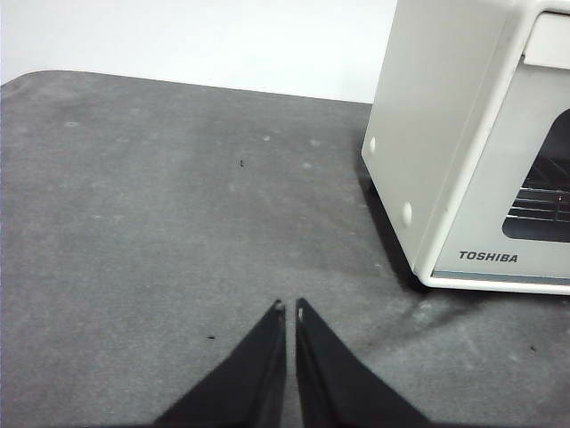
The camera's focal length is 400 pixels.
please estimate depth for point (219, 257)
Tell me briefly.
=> Relative to the camera, point (219, 257) sits at a depth of 12.5 inches.
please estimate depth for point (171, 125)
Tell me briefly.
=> Relative to the camera, point (171, 125) sits at a depth of 20.8 inches.
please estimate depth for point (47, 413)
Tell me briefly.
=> Relative to the camera, point (47, 413) sits at a depth of 8.0 inches.
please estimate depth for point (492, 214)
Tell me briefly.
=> Relative to the camera, point (492, 214) sits at a depth of 10.0 inches.
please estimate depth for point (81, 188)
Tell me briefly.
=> Relative to the camera, point (81, 188) sits at a depth of 14.9 inches.
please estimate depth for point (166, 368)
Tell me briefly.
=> Relative to the camera, point (166, 368) sits at a depth of 9.1 inches.
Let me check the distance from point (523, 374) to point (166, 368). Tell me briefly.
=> The segment joining point (523, 374) and point (166, 368) has a length of 8.7 inches.
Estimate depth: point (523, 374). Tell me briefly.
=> The range from the camera to point (523, 374) is 10.2 inches.
